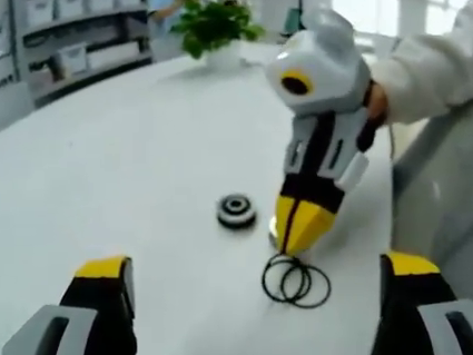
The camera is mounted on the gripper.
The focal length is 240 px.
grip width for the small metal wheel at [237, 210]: 37 millimetres
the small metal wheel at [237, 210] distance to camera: 235 millimetres
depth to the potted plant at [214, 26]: 771 millimetres
